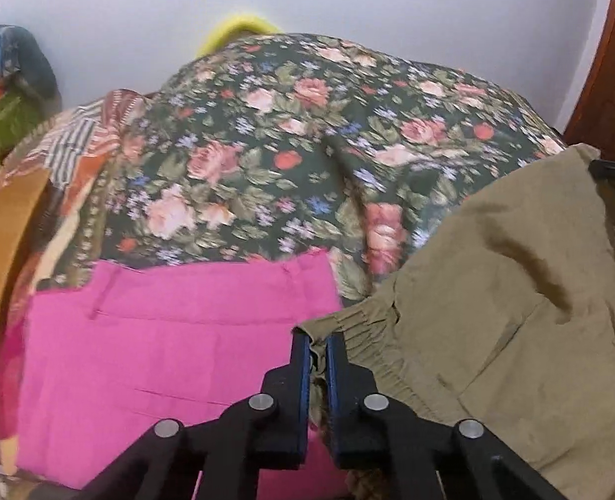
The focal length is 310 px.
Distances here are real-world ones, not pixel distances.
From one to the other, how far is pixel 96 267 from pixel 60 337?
65 millimetres

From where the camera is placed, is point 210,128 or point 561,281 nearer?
point 561,281

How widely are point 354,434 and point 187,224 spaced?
0.262m

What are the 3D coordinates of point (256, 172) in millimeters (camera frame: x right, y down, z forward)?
(-52, -78, 301)

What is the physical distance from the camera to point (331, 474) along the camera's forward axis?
12.6 centimetres

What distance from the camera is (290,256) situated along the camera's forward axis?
23.5cm

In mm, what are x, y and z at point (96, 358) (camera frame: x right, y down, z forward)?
(-139, 68, 157)

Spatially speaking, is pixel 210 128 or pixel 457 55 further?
pixel 457 55

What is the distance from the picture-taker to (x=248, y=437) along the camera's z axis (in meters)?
0.063

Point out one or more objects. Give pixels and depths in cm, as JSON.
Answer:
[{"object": "floral bedspread", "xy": [267, 154], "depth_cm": 31.8}]

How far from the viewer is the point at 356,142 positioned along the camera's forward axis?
317 mm

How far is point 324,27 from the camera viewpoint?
104.8 cm

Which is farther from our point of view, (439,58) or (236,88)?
(439,58)

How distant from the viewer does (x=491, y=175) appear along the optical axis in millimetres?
225

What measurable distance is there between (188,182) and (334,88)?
225 millimetres

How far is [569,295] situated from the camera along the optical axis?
0.453 feet

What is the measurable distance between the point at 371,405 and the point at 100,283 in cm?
21.4

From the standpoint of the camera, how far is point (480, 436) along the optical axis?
0.056m
